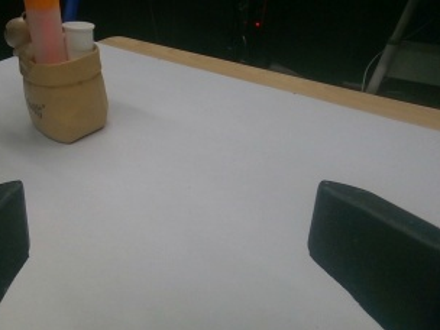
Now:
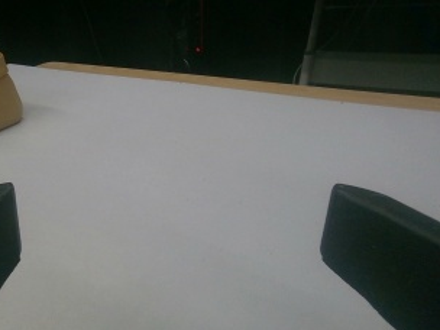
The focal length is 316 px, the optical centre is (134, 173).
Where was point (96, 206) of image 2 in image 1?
[237, 294]
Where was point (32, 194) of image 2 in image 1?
[145, 256]
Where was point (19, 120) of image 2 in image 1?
[104, 125]
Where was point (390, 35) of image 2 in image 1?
out of view
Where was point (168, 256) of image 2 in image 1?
out of view
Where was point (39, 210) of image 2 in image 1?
[161, 287]
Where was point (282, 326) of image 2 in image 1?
out of view
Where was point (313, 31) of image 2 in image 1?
[405, 16]
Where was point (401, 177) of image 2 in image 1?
out of view
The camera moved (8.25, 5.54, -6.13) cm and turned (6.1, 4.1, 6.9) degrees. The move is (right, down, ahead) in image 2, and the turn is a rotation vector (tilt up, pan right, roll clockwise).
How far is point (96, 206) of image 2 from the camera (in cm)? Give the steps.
In image 1: (237, 294)
Lens distortion: small
Corrected for the turn = (237, 294) rotated by (-6.1, -4.1, -6.9) degrees = (233, 318)
Disparity in x = 233 − 96 = 137 px
Pixels from centre = 233 − 134 = 99 px
Depth = (focal length × move right − pixels from centre × move ahead) ÷ disparity = (316 × 8.25 − 99 × (-6.13)) ÷ 137 = (2607 − (-606.87)) ÷ 137 = 3213.87 ÷ 137 = 23.5 cm
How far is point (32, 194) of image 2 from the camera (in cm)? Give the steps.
In image 1: (145, 256)
Lens distortion: small
Corrected for the turn = (145, 256) rotated by (-6.1, -4.1, -6.9) degrees = (135, 292)
Disparity in x = 135 − 32 = 103 px
Pixels from centre = 135 − 134 = 1 px
Depth = (focal length × move right − pixels from centre × move ahead) ÷ disparity = (316 × 8.25 − 1 × (-6.13)) ÷ 103 = (2607 − (-6.13)) ÷ 103 = 2613.13 ÷ 103 = 25.4 cm
